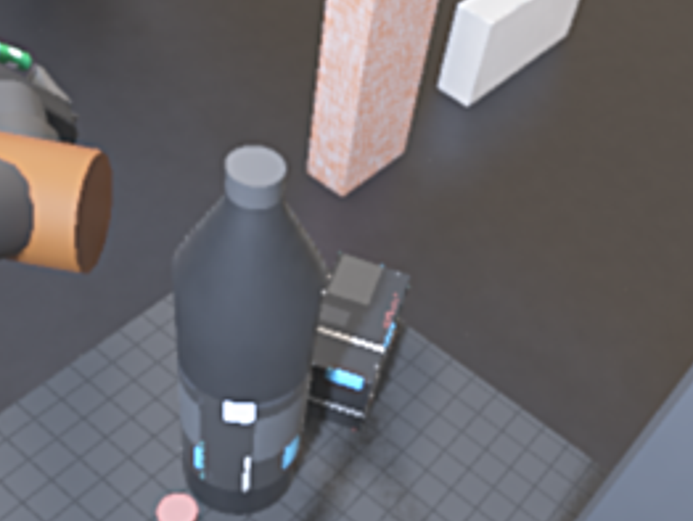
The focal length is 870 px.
| d_depth(the box at (353, 339), the bottle at (244, 339)) | 19.8 cm |
| lens-to-spot at pixel (152, 226) distance | 201.6 cm |
| 3D distance between the spot at pixel (115, 38) and the box at (353, 339) | 198.7 cm |
| the spot at pixel (316, 170) distance to camera | 217.4 cm |
| larger camera distance the spot at pixel (662, 281) or the spot at pixel (115, 38) | The spot at pixel (115, 38) |
| viewer distance to the spot at pixel (236, 202) | 45.5 cm |
| lens-to-spot at pixel (289, 360) distance | 51.9 cm |
